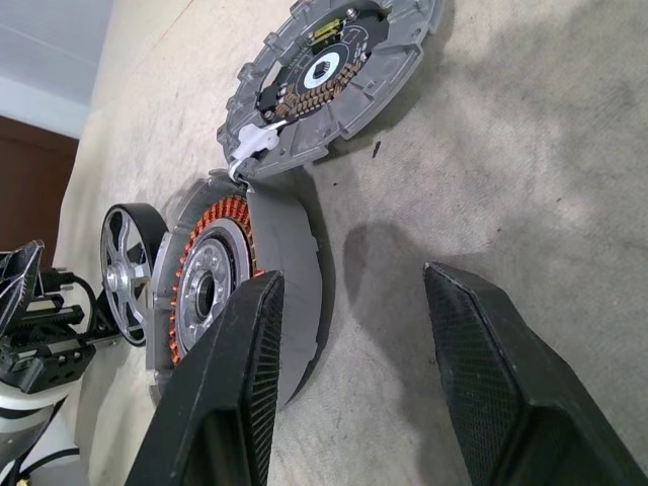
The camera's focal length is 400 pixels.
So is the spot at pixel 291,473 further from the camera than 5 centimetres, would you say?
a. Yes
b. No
a. Yes
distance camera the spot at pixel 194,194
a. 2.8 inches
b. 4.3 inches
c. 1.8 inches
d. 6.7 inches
d. 6.7 inches
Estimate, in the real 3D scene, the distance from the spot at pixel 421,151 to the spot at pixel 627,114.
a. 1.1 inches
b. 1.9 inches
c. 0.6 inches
b. 1.9 inches
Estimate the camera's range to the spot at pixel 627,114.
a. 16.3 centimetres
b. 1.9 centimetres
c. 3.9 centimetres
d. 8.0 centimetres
d. 8.0 centimetres
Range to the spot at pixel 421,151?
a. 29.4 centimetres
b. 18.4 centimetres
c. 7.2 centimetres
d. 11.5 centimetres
d. 11.5 centimetres
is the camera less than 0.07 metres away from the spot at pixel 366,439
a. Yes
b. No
b. No
